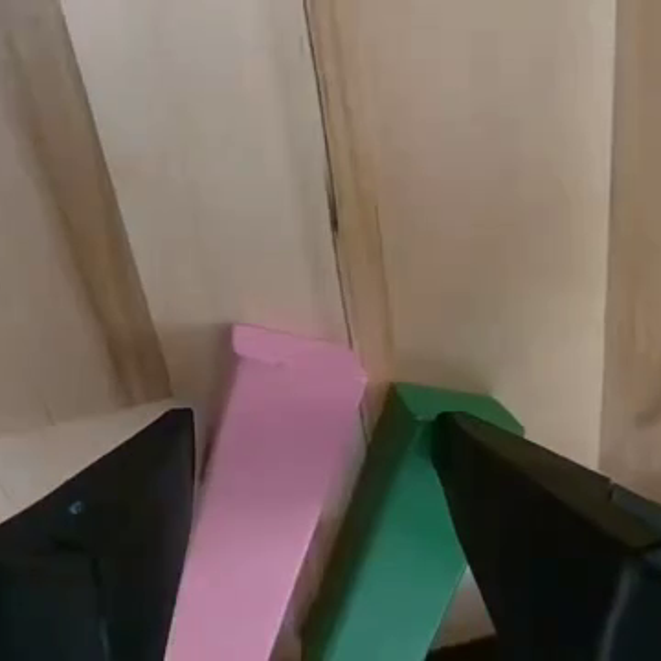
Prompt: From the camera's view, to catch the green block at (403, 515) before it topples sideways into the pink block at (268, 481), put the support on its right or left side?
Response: left

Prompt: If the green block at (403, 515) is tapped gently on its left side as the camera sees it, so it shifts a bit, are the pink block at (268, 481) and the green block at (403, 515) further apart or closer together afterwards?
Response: further apart

